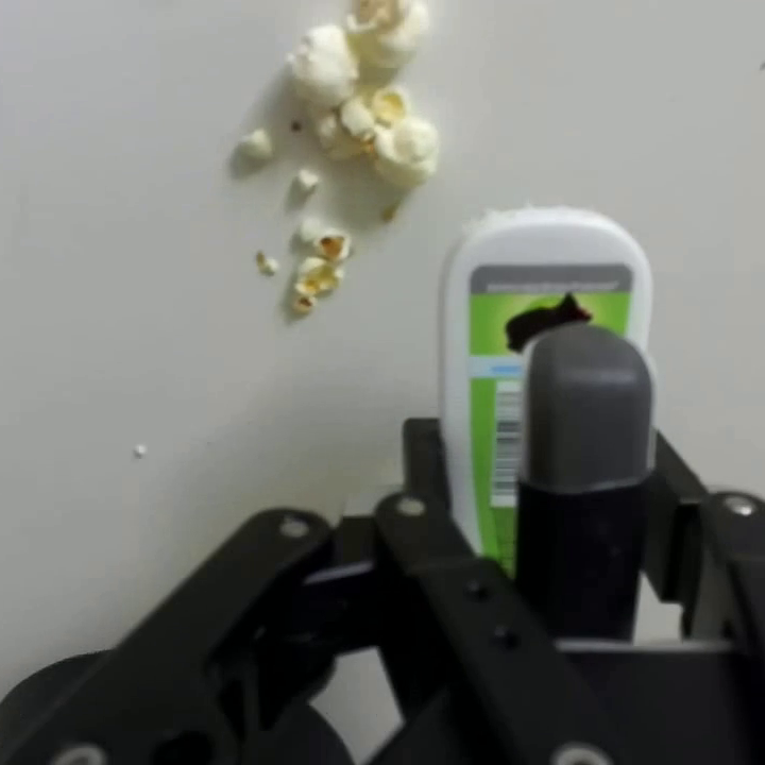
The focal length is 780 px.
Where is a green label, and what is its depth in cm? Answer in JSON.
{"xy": [530, 299], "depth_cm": 15.5}
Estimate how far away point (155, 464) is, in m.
0.247
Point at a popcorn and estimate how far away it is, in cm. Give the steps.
Pixel: (322, 62)
Endpoints: (292, 74), (357, 59)
Size in pixels = √((357 - 292)² + (74 - 59)²) = 67 px
Actual size ≈ 1.6 cm
Distance = focal length · actual size / size in pixels = 780 · 1.6 / 67 = 18.6 cm
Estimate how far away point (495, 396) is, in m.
0.161
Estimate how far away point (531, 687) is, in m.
0.079
